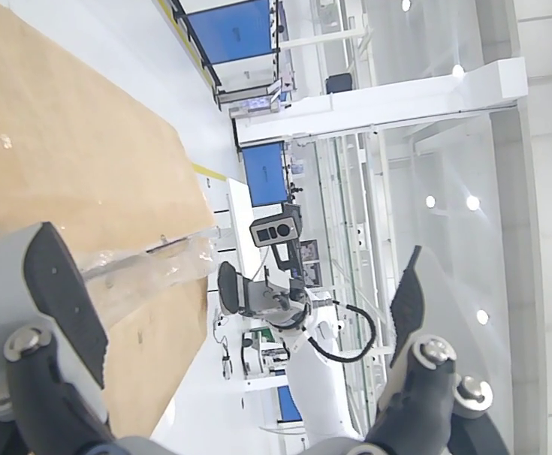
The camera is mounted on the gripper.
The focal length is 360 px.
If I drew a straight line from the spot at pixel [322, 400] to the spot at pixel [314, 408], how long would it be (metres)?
They're about 0.019 m apart.

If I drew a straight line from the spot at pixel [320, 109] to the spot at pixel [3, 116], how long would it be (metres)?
They're about 5.934 m apart.

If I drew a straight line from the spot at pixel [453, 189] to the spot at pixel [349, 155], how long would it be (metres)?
They're about 1.968 m apart.

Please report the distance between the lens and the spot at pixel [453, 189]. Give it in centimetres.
Its depth is about 599.0 cm.

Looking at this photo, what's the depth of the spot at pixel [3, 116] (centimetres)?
About 12.1 cm from the camera.

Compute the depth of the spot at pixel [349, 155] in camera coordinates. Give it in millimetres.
Depth: 7134 mm.

